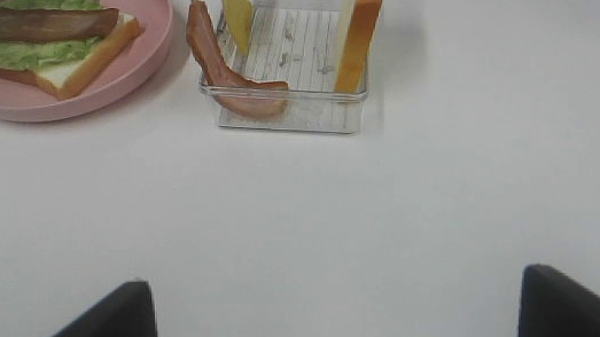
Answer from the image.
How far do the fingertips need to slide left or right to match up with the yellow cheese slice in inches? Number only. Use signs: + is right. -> -3
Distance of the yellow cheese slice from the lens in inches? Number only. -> 21
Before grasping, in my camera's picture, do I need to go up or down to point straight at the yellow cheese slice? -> up
